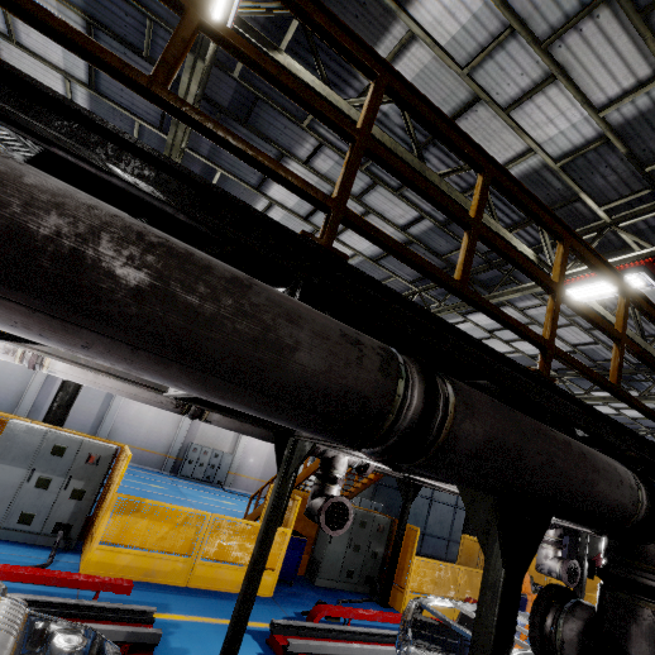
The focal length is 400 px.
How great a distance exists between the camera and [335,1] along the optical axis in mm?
6029

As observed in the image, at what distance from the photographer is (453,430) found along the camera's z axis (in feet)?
5.73

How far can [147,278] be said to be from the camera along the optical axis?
1253 millimetres

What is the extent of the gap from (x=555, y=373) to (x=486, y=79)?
12765 mm

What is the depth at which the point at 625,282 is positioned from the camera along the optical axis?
3729mm

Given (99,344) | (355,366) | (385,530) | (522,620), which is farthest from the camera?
(385,530)

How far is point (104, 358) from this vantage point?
4.32 feet

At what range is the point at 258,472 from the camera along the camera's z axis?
27425 millimetres

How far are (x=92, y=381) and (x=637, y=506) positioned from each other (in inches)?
225

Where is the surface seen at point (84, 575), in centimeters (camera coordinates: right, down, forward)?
(-363, 373, 595)

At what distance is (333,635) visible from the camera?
7068mm

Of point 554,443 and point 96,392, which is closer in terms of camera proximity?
point 554,443

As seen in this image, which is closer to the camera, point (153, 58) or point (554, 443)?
point (554, 443)

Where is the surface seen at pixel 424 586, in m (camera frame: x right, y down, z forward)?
(2.78, 7.44, 10.99)

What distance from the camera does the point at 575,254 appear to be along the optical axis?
348cm

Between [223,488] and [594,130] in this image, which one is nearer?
[594,130]

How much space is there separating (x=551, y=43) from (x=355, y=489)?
12.7m

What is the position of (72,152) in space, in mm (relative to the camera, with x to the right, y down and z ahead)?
(-1015, -691, 1719)

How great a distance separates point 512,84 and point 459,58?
2.91 ft

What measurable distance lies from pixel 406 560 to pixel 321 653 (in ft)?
18.2

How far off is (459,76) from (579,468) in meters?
6.19

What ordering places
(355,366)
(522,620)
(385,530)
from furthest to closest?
1. (385,530)
2. (522,620)
3. (355,366)

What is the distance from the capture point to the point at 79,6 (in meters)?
7.50
